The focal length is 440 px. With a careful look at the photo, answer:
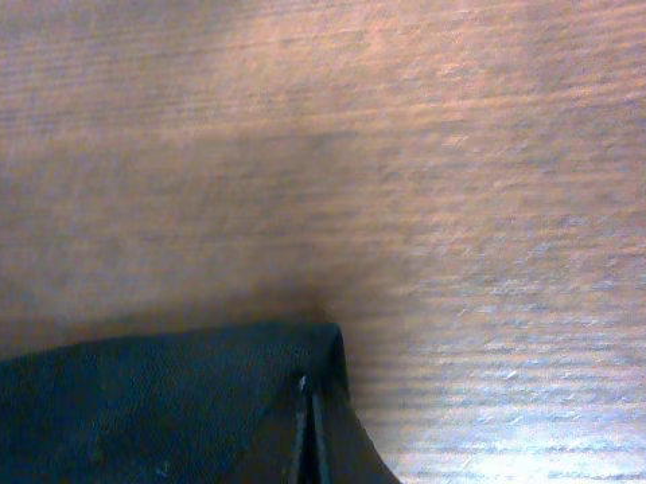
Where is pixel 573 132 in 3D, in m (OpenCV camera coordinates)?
(0.062, -0.027, 0.110)

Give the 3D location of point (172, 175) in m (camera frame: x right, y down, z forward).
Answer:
(-0.041, -0.018, 0.117)

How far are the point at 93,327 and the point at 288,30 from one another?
0.096m

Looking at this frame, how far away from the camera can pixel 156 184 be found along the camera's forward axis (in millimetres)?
117

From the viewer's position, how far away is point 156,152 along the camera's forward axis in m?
0.118

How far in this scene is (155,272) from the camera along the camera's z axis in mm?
115

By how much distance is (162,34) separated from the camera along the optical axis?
4.76 inches

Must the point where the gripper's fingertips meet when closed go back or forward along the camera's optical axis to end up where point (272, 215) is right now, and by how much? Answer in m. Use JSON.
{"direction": "forward", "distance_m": 0.019}

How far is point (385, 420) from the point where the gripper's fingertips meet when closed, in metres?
0.024

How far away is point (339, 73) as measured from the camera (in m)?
0.116

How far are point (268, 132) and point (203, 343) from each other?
0.057m

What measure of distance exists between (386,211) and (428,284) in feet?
0.068

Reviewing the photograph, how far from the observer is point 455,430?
0.106 meters

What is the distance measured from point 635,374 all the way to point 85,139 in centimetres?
15.3

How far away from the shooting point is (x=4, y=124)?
122 millimetres

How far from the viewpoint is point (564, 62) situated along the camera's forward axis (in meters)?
0.112

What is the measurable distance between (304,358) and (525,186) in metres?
0.069

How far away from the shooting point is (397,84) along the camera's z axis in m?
0.115

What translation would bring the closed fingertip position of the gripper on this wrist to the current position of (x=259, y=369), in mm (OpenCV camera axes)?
(-12, -4, 10)

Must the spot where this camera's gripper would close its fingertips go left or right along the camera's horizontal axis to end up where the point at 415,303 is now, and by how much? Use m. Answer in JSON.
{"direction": "right", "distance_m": 0.026}

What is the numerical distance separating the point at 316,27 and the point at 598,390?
0.378 feet

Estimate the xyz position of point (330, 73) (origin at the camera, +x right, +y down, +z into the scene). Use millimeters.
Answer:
(2, -45, 116)
